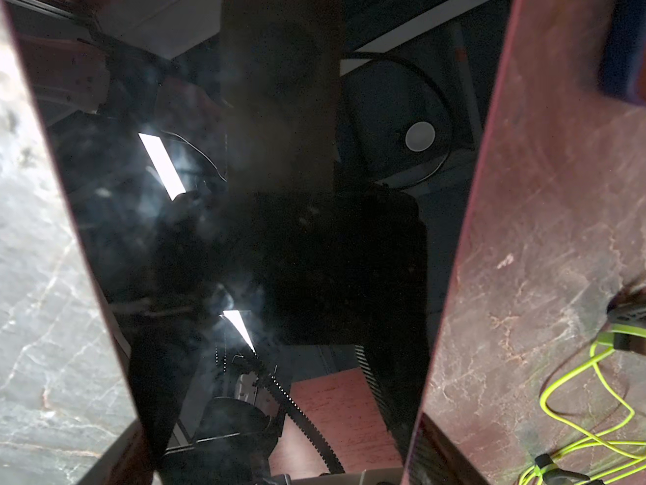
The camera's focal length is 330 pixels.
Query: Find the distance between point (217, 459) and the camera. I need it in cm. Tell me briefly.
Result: Measured from the camera, point (217, 459) is 9.3 cm away.
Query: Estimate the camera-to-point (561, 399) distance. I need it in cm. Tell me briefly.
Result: The z-distance from the camera to point (561, 399) is 20.6 cm.
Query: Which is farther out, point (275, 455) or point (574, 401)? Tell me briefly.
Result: Between point (275, 455) and point (574, 401), the greater distance from the camera belongs to point (574, 401).
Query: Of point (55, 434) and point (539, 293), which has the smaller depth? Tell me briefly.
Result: Between point (55, 434) and point (539, 293), the one more in the foreground is point (55, 434).
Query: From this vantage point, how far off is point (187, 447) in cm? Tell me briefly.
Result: Point (187, 447) appears at a camera distance of 8.9 cm.
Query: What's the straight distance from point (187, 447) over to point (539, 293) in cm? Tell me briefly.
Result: Point (187, 447) and point (539, 293) sit about 13.2 cm from each other.
